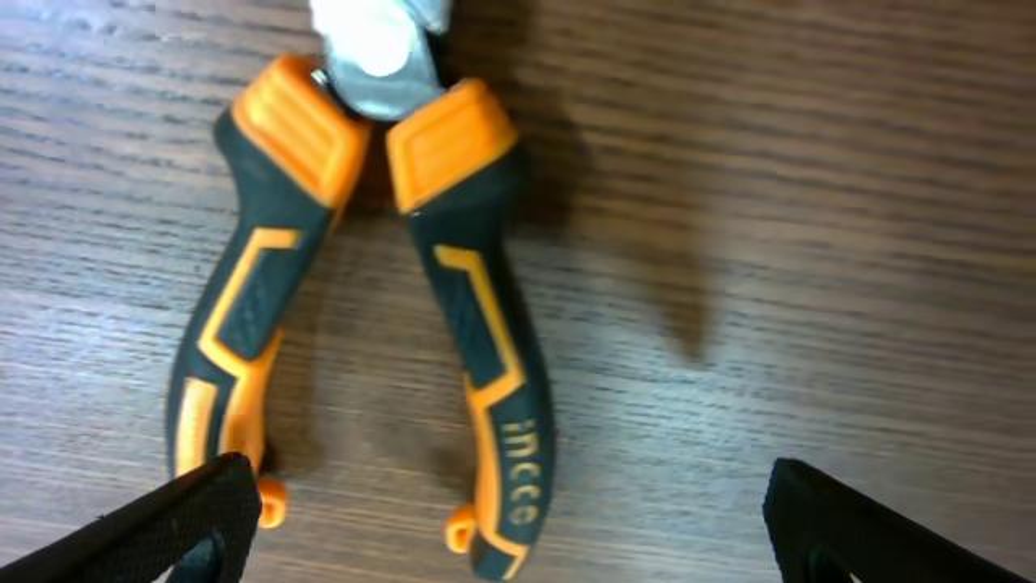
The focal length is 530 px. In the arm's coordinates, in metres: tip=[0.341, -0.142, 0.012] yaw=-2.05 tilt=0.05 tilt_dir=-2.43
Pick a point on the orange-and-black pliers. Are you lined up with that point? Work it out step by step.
Orange-and-black pliers: pixel (293, 128)
Going straight down, the gripper lands at: (511, 472)
Gap right in the picture ≈ -0.030 m
Gap up in the picture ≈ 0.061 m
Picture right, in the arm's axes = (cos(yaw), sin(yaw)) = (cos(-2.05), sin(-2.05)) = (-0.461, -0.887)
Picture up, in the arm's axes = (-sin(yaw), cos(yaw)) = (0.887, -0.461)
Move = gap right · picture right + gap up · picture up = -0.030 · (-0.461, -0.887) + 0.061 · (0.887, -0.461) = (0.068, -0.002) m
Target = tip + move = (0.341, -0.142) + (0.068, -0.002) = (0.409, -0.144) m
Length of the move = √(0.068² + (-0.002)²) = 0.068 m
Lined up (within 0.02 m)? 0.068 ≥ 0.02, so no
